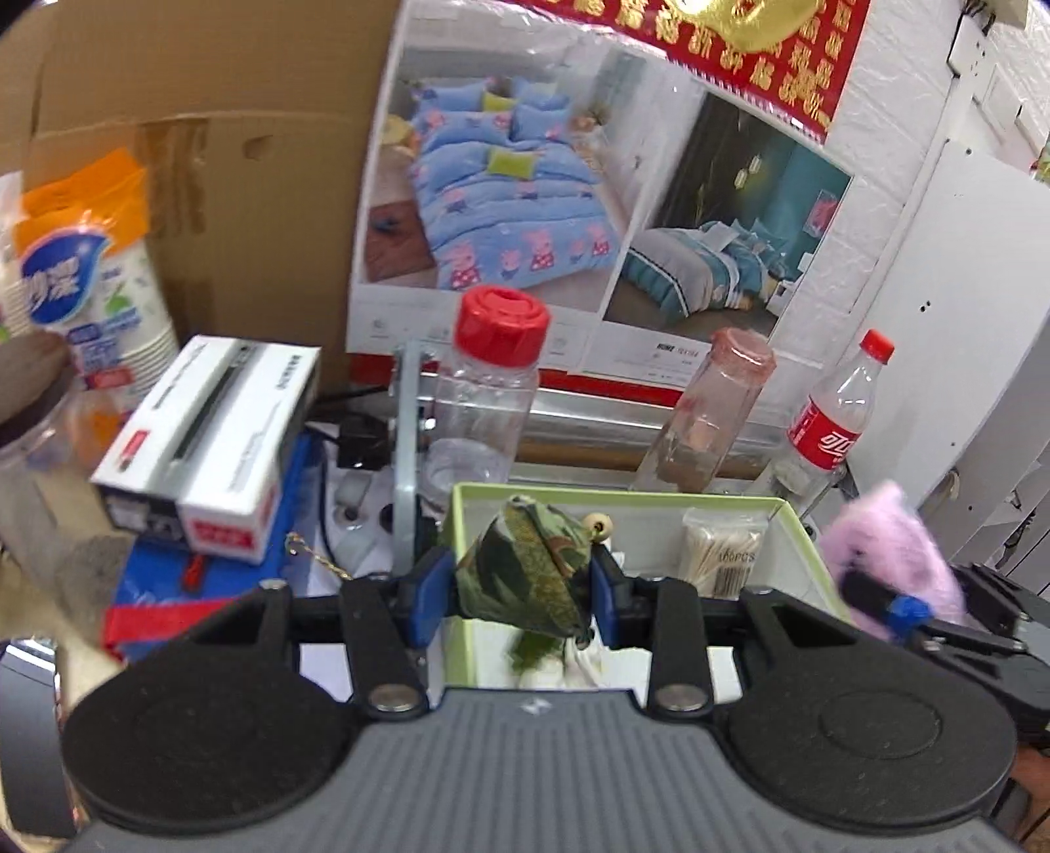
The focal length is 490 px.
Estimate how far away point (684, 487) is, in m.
0.380
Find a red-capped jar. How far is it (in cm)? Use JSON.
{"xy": [489, 386], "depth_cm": 29.0}
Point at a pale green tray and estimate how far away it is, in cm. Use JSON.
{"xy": [798, 525], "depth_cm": 35.4}
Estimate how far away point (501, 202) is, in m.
0.319
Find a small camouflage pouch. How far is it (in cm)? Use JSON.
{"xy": [525, 571], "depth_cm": 13.5}
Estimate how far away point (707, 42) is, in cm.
25.8
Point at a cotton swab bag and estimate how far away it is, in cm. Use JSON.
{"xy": [723, 558], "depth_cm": 34.7}
